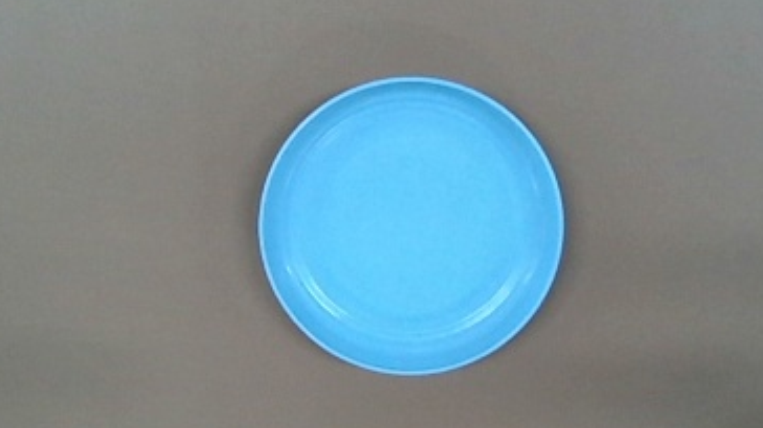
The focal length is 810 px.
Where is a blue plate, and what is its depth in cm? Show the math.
Position in the image: (411, 208)
Edges: (260, 226), (562, 226)
Size in pixels = 562 - 260 = 302 px
Actual size ~ 19.8 cm
Distance from the camera = focal length * actual size / size in pixels = 810 * 19.8 / 302 = 53.1 cm
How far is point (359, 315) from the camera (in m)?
0.558
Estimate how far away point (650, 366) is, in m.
0.567
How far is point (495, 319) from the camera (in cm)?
55.0
